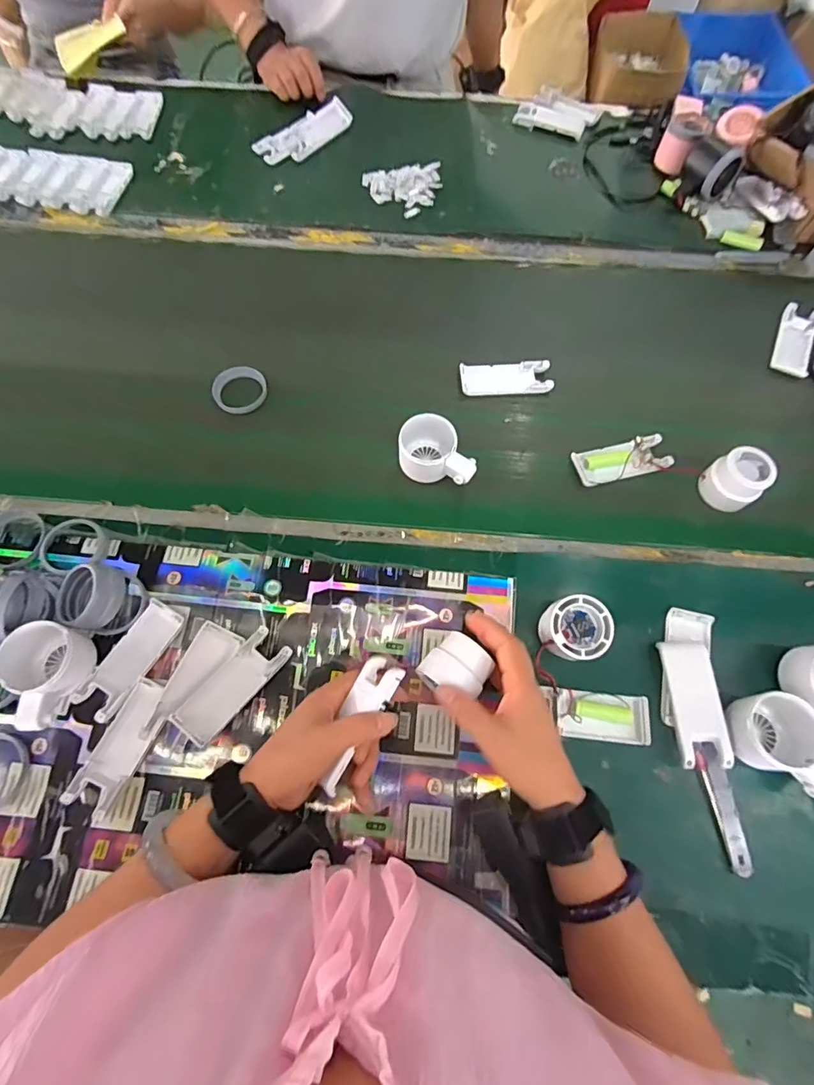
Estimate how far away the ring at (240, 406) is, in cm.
57.7
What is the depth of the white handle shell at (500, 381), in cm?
59.0
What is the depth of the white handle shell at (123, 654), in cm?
44.3
